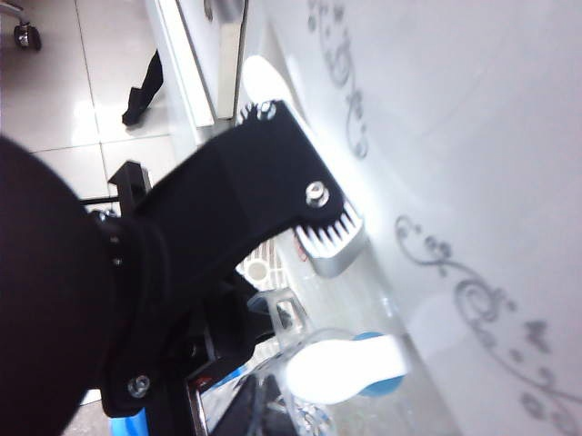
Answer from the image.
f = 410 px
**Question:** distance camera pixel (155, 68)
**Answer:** 1.016 metres

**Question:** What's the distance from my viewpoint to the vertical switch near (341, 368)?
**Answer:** 0.145 metres

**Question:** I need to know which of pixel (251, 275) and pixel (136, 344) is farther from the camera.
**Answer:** pixel (251, 275)

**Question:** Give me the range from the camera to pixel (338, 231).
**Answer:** 0.136 metres

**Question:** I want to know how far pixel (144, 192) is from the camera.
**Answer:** 0.203 metres

